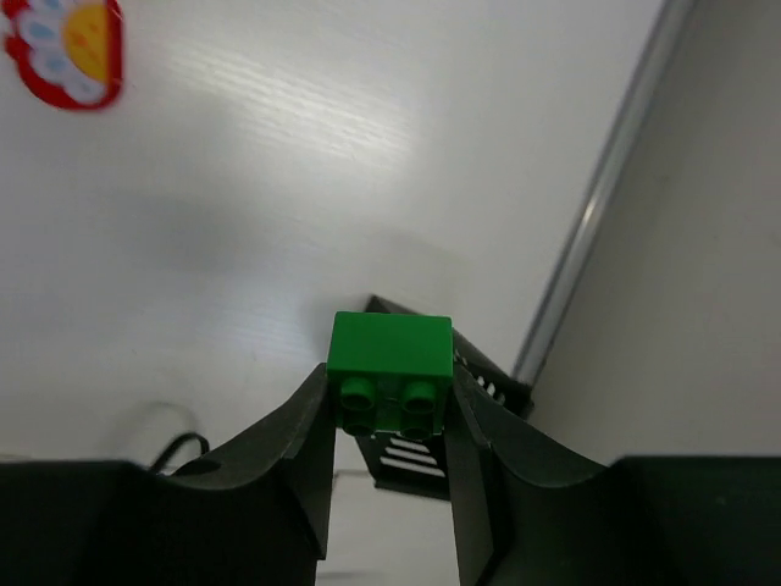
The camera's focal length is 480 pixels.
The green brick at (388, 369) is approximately 32 mm in width.
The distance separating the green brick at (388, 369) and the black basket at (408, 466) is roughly 190 mm.
